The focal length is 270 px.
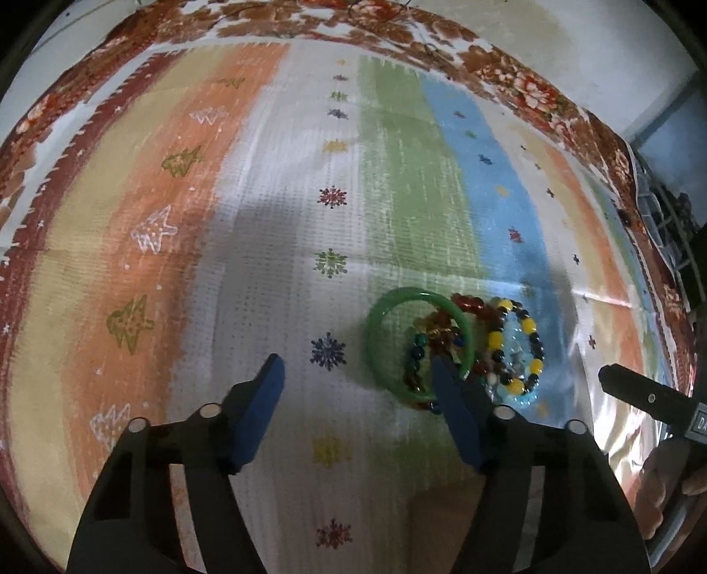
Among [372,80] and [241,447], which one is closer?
[241,447]

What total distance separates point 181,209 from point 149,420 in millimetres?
143

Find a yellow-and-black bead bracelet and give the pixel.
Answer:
(530, 326)

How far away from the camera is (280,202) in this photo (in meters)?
0.185

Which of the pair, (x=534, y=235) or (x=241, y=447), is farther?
(x=534, y=235)

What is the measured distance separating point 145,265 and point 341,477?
0.182 metres

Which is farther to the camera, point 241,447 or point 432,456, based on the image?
point 432,456

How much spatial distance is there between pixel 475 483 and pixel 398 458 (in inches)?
2.79

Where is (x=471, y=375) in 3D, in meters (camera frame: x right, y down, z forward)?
(0.080, 0.059, 0.173)

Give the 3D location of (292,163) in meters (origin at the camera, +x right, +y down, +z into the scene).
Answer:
(-0.053, -0.106, 0.201)

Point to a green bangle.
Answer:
(387, 305)

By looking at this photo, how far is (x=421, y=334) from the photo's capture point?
17.9cm

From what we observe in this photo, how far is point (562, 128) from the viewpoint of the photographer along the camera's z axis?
558 millimetres

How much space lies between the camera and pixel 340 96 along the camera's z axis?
0.860 feet

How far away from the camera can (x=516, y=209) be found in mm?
271

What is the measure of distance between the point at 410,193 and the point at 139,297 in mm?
226

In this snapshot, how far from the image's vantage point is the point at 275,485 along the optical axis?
0.117 m

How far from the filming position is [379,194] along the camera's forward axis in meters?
0.214

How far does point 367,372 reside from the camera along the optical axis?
16.1cm

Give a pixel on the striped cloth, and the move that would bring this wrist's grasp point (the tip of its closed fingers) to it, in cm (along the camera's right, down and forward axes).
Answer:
(264,220), offset (-6.4, -8.5, 4.6)
